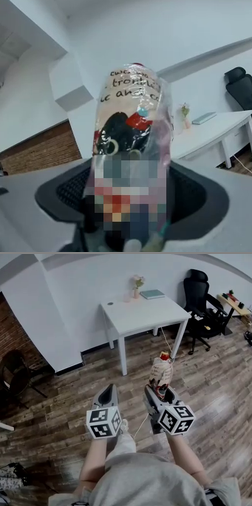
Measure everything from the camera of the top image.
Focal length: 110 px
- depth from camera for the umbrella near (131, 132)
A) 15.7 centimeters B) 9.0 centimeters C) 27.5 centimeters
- B
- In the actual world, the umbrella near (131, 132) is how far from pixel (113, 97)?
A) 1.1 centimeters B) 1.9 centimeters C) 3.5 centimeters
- C
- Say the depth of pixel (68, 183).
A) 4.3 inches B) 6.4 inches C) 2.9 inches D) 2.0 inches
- C
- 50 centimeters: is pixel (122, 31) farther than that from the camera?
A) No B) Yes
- B
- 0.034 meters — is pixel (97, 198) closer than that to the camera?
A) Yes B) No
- B
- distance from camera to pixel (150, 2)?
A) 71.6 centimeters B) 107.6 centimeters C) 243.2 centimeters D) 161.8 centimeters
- B
